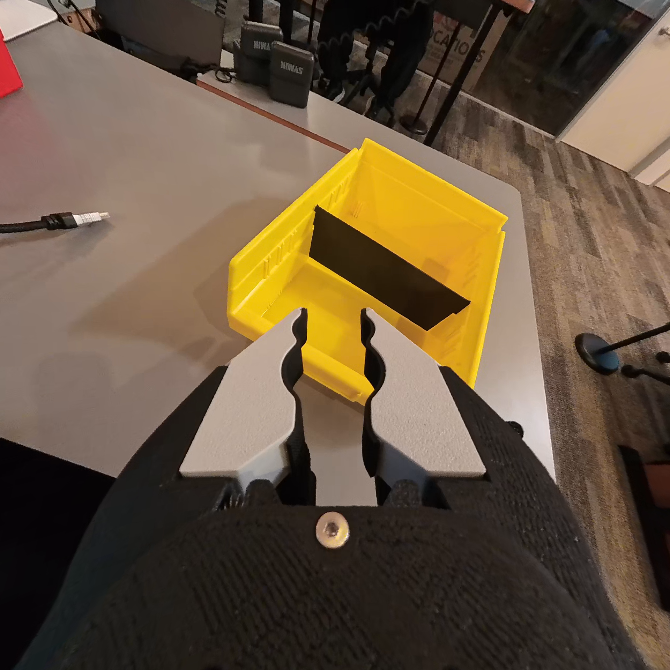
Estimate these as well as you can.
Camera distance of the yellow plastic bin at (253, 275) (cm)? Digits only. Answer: 25.4
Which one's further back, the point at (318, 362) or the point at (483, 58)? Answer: point at (483, 58)
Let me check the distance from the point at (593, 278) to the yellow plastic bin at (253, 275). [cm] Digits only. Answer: 250.0
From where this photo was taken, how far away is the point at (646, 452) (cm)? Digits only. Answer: 129.5
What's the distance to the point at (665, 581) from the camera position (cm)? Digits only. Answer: 101.3
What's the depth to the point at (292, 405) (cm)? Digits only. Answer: 8.0
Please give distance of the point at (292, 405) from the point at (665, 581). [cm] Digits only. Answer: 175.4
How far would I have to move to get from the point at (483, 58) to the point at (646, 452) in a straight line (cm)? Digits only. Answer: 370.0
